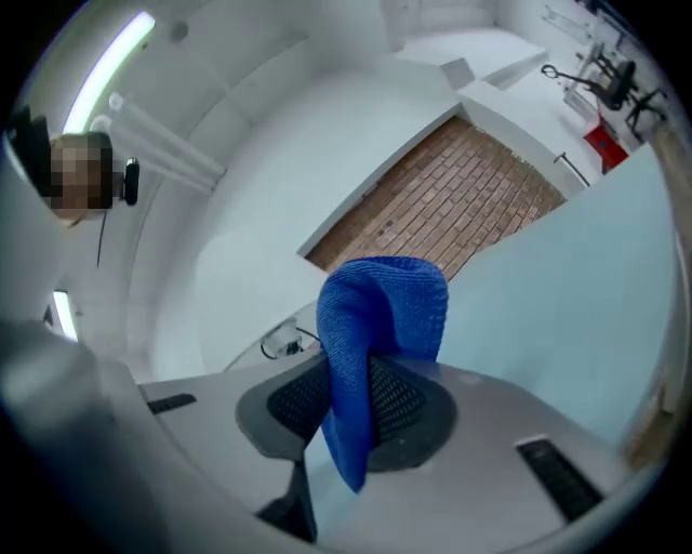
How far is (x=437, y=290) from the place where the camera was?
0.082 meters

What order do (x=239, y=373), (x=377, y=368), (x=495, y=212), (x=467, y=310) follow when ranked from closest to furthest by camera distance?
1. (x=239, y=373)
2. (x=377, y=368)
3. (x=467, y=310)
4. (x=495, y=212)

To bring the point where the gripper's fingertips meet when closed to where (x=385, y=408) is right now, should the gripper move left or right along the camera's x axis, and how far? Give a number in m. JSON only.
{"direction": "right", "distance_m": 0.029}

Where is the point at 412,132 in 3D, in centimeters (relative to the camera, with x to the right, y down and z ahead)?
(38.7, -85.0, 78.0)

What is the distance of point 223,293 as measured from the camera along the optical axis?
1051mm

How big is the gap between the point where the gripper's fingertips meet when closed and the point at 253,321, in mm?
1042

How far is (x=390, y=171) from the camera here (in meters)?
0.926

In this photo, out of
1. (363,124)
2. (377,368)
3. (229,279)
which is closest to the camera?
(377,368)

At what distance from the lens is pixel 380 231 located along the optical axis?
2.961ft

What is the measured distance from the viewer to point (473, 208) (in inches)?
29.92

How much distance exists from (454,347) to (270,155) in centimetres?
163.5

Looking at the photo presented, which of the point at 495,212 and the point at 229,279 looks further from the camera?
the point at 229,279

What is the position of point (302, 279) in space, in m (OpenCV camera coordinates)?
(-0.257, 0.041, 0.883)

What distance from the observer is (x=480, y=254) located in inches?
24.29

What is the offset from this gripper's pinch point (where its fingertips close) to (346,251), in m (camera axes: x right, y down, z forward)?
(-0.006, -0.174, 0.839)

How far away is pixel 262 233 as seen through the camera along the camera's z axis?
99.4 centimetres

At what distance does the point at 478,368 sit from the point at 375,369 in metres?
0.206

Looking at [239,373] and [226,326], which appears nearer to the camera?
[239,373]

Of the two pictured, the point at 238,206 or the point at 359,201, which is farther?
the point at 238,206

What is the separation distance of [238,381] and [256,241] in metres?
1.129

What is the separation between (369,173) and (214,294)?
55.54 inches

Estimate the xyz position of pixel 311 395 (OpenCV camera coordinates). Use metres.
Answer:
(-0.021, 0.071, 0.080)

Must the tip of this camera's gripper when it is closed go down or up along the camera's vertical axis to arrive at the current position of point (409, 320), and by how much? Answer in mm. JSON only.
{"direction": "up", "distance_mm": 25}

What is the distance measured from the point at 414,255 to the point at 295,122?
149.3 centimetres

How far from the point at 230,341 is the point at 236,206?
3.460 ft

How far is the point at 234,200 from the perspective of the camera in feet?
3.811

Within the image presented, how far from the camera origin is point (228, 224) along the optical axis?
1135mm
